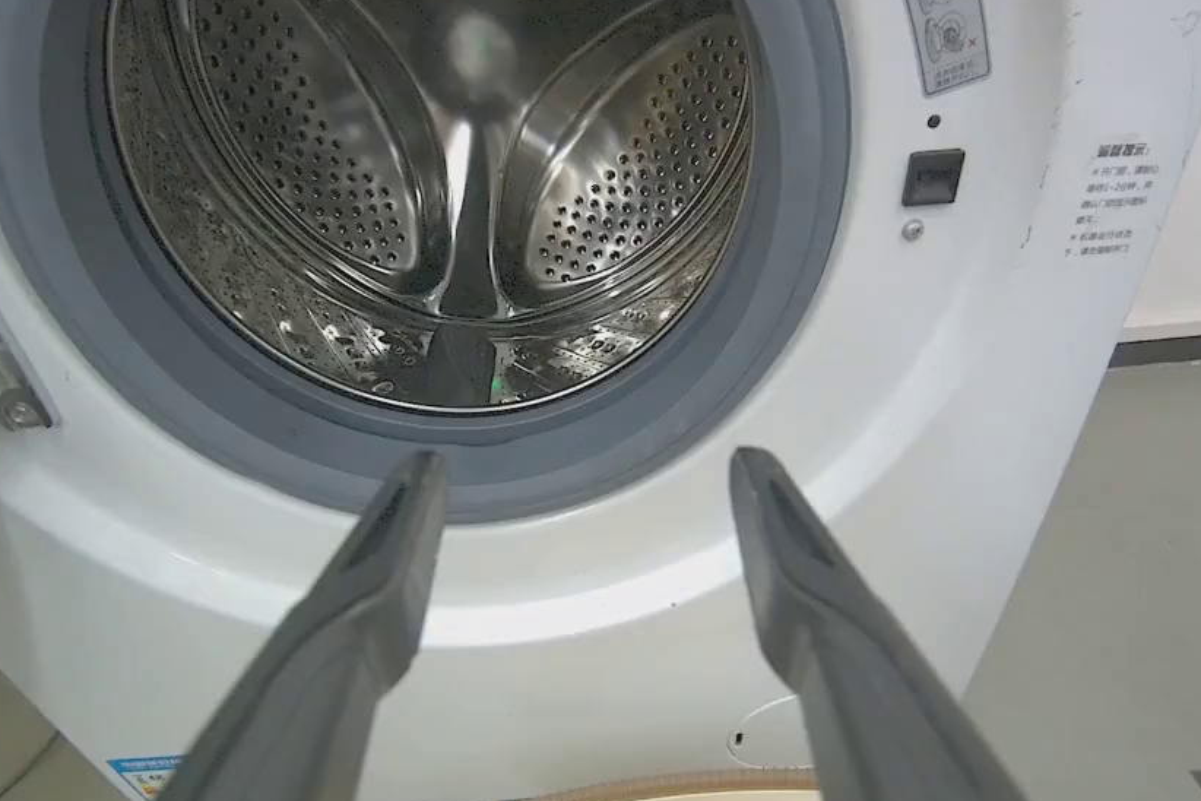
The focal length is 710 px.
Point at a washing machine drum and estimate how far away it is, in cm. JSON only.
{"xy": [469, 218], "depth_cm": 64.3}
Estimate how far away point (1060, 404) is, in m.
0.343
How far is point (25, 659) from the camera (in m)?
0.410
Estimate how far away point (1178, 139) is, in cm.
26.7
